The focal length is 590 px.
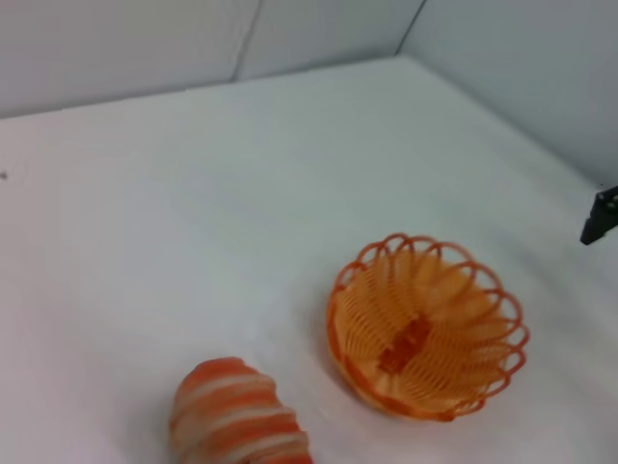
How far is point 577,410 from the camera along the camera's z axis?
44.3 cm

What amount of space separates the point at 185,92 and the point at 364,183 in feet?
0.626

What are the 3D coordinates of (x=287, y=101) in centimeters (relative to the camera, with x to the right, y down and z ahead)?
(-1.6, -14.2, 62.9)

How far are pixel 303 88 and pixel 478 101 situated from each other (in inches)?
12.35

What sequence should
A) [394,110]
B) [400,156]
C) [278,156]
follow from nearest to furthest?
[278,156] < [400,156] < [394,110]

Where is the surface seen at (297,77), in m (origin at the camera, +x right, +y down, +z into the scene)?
(-0.005, -0.182, 0.682)

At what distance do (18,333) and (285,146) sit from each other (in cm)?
31.0

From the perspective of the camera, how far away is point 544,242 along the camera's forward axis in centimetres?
61.9

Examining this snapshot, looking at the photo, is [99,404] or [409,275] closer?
[99,404]

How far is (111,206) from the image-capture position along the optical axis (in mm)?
411

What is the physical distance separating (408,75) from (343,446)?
61.0cm

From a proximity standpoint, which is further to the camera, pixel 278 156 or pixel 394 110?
pixel 394 110

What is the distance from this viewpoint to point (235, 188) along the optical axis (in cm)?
48.1

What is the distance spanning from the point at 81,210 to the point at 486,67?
63.2 centimetres

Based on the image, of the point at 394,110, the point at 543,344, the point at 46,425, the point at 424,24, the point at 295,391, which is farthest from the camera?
the point at 424,24

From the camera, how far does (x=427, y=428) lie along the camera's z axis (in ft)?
1.232

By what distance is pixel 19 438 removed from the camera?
0.278 m

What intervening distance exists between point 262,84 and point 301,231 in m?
0.231

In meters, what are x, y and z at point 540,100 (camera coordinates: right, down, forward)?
(0.322, -0.182, 0.803)

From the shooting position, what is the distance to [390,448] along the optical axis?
1.161 feet

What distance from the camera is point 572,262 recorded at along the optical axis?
0.609m

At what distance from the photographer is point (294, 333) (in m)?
0.391
